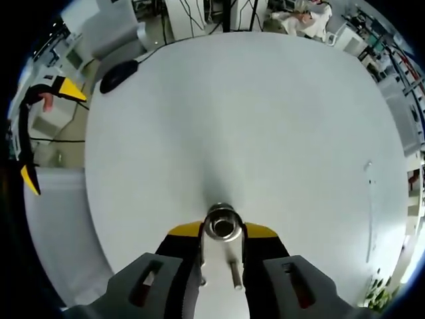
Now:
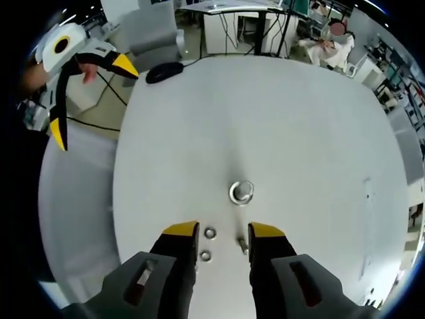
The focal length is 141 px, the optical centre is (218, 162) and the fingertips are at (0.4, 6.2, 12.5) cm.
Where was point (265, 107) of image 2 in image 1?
[243, 94]
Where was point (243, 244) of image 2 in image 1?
[235, 267]
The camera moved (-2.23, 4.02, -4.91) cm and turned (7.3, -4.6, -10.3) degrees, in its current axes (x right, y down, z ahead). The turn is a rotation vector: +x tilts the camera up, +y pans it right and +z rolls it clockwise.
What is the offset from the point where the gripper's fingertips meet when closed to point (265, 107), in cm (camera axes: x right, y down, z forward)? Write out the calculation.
In image 1: (243, 94)
Lens distortion: too large to triangulate
Depth ≈ 27.2 cm
Right of the camera ≈ 10.1 cm
Down from the camera ≈ -11.8 cm
Offset = (right, down, depth) - fingertips = (10.1, -11.8, 27.2) - (0.4, 6.2, 12.5) = (9.7, -18.0, 14.7) cm
Would closing now pinch that exact spot? no
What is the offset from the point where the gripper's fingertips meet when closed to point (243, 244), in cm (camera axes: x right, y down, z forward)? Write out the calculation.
In image 1: (235, 267)
Lens distortion: too large to triangulate
Depth ≈ 17.8 cm
Right of the camera ≈ 3.6 cm
Down from the camera ≈ 11.8 cm
Offset = (right, down, depth) - fingertips = (3.6, 11.8, 17.8) - (0.4, 6.2, 12.5) = (3.2, 5.6, 5.3) cm
Would closing now pinch that exact spot? no
